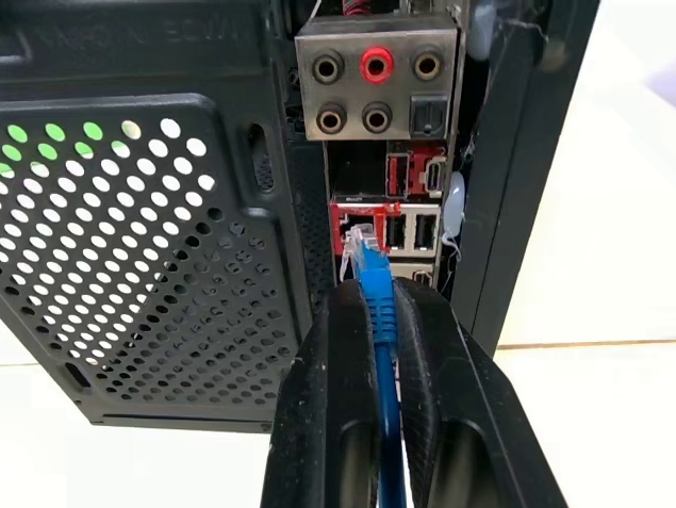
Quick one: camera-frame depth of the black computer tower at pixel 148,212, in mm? About 126 mm.
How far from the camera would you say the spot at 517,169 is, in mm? About 115 mm.
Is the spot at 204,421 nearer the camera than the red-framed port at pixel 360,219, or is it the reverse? The red-framed port at pixel 360,219.
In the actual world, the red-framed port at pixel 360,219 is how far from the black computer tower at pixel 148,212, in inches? About 2.6 in.
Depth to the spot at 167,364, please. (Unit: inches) About 7.2 in.
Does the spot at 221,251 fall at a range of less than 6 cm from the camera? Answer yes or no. No.
